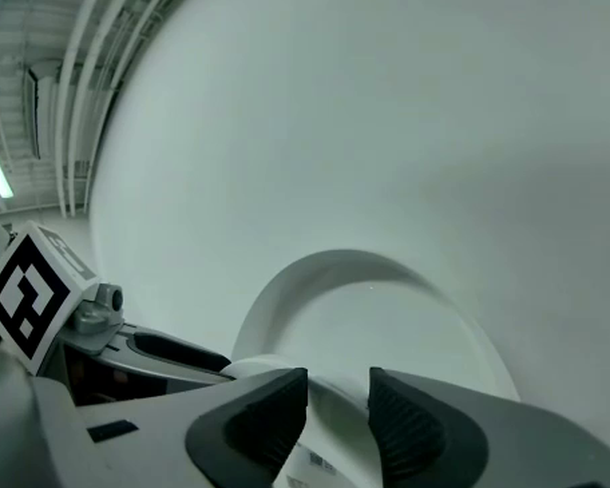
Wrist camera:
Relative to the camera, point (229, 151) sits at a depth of 38 cm.
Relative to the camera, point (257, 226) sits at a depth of 34 cm.
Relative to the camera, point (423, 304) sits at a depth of 17 cm.
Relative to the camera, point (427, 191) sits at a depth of 19 cm.
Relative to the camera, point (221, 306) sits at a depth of 39 cm.
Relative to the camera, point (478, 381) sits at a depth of 12 cm.
